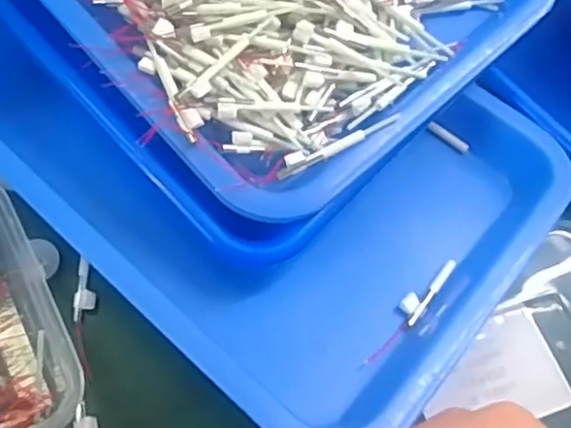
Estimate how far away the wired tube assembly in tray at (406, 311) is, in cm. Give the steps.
Edge pixels: (448, 260), (375, 364)
Real size ≈ 5.9 cm
Size in the image = sqrt((448 - 375)^2 + (364 - 260)^2) = 127 px
Focal length ≈ 660 px
Depth = focal length * real size / size in the image = 660 * 5.9 / 127 = 30.7 cm
